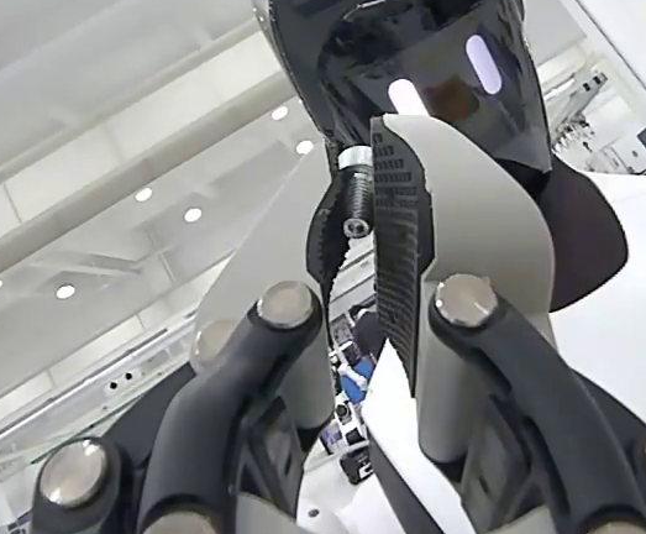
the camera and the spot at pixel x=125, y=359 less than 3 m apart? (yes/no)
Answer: no
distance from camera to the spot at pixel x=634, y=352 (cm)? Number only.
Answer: 27.5
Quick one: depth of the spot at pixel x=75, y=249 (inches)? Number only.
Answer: 223.4
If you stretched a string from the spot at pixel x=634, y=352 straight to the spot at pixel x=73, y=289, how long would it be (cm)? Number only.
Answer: 653.8
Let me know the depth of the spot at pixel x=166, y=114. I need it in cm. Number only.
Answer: 454.1
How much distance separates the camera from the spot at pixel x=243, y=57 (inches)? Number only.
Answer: 174.9
